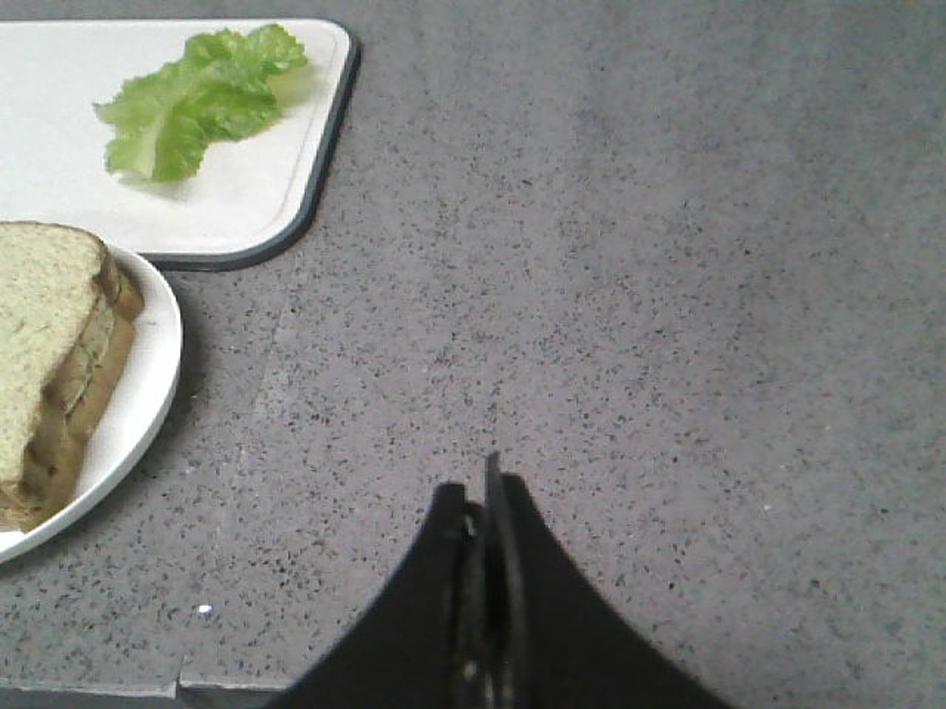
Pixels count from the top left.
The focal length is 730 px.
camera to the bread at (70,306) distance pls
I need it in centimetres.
Around 32.2 cm.
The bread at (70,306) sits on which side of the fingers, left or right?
Left, that's it.
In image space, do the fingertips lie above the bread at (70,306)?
No.
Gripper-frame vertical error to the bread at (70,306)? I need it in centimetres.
It's 2.9 cm down.
